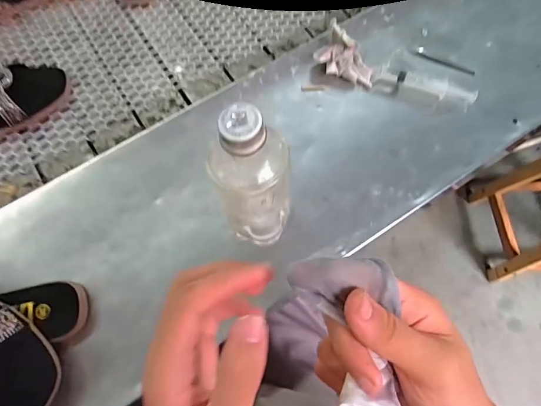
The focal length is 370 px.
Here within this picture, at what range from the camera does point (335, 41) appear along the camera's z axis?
44.0 centimetres

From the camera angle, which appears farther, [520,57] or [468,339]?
[468,339]

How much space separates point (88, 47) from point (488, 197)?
1.092 meters

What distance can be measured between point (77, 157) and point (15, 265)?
0.469 feet

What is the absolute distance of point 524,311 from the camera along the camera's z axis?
107.8 cm

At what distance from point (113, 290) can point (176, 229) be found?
8.8 centimetres

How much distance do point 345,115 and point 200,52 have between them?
218mm

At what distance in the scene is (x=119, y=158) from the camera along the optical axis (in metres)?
0.408

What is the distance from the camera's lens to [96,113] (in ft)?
1.542

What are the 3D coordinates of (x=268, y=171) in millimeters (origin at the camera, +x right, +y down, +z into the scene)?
(-2, -23, 270)

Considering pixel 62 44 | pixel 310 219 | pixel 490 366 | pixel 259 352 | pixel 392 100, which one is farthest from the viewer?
pixel 490 366

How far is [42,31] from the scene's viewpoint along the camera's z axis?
1.682 feet

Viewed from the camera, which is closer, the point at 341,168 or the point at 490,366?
the point at 341,168

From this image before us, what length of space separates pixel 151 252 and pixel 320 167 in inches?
8.09

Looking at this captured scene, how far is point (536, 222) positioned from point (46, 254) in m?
1.320

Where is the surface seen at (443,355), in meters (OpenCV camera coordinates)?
(0.092, 0.081, 0.197)

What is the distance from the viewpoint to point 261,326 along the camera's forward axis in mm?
192

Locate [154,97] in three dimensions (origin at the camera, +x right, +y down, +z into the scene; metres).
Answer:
(-0.150, -0.137, 0.480)

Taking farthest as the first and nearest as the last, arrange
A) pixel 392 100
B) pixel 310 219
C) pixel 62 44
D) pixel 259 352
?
pixel 62 44 → pixel 392 100 → pixel 310 219 → pixel 259 352

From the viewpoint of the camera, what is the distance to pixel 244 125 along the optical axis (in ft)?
0.763

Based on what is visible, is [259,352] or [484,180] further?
[484,180]

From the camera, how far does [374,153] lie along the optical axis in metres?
0.425

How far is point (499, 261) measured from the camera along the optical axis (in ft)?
3.577
